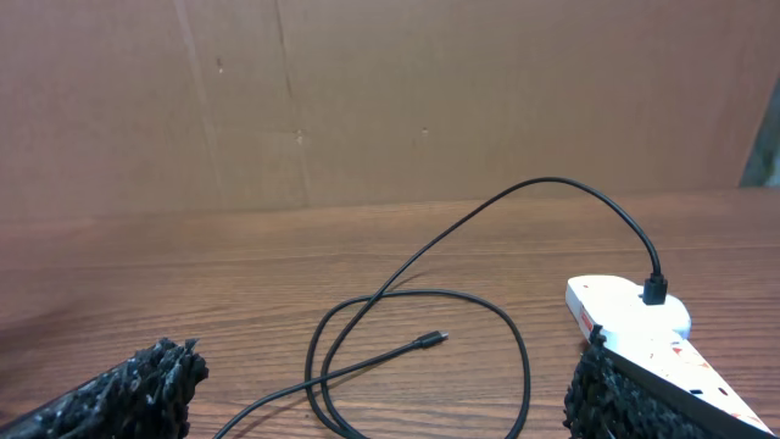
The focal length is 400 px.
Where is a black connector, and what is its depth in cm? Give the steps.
Position in the image: (653, 296)
Edges: (653, 304), (657, 275)
Apparent size = sqrt((657 - 653)^2 + (304 - 275)^2) = 29 px
Real size: about 2.2 cm
Distance = focal length * real size / apparent size = 400 * 2.2 / 29 = 30.3 cm
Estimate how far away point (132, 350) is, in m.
0.376
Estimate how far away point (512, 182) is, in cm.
62.3
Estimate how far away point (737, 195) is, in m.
0.570
